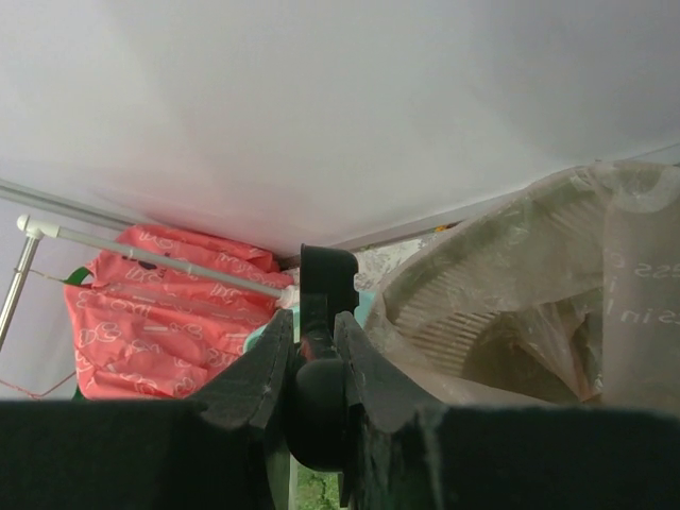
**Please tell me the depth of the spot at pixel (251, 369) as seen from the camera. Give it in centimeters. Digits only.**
9.5

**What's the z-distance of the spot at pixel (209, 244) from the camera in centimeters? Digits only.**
101.9

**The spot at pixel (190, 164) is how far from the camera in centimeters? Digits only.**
70.0

